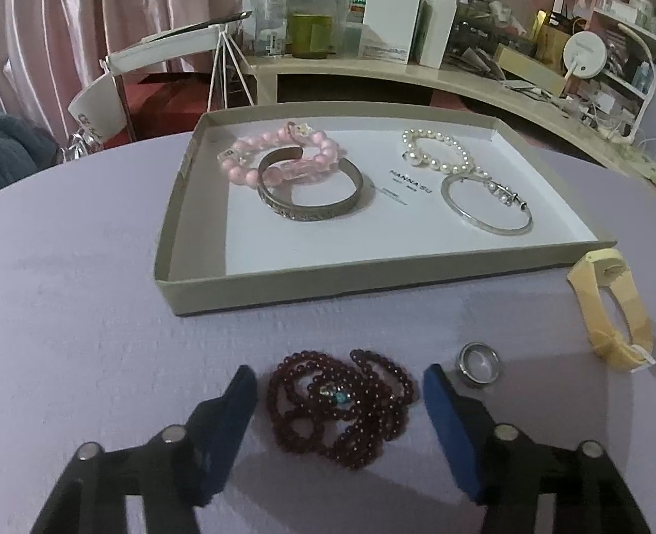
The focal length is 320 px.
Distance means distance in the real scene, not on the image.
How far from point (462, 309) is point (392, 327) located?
4.1cm

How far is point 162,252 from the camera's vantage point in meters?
0.13

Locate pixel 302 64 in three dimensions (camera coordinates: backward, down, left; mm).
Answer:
(-489, -366, 48)

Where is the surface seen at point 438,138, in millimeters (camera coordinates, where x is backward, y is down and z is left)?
(-276, -126, -104)

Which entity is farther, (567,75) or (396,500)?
(567,75)

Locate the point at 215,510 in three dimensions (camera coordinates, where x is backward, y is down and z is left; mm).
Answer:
(-86, 88, 43)

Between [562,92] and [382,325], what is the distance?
981mm

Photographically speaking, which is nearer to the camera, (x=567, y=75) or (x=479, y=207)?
(x=479, y=207)

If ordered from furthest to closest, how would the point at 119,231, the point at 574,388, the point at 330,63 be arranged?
the point at 330,63 → the point at 119,231 → the point at 574,388

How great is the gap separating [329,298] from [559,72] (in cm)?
106.3

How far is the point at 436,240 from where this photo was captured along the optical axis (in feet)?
0.60

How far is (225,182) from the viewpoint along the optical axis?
20.8 cm

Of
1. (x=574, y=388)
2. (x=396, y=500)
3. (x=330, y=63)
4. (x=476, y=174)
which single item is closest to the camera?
(x=396, y=500)

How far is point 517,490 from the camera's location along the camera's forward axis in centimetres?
4.8

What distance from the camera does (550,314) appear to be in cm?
15.1

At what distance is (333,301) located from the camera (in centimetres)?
15.0

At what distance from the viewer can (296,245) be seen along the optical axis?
6.80 inches

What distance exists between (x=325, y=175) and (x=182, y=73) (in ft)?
2.08

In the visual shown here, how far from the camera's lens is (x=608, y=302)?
6.31 inches

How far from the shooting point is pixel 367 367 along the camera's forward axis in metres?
0.12

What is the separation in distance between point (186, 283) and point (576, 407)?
0.20 meters

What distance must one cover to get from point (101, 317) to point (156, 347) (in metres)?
0.04

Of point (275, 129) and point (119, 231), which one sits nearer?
point (119, 231)
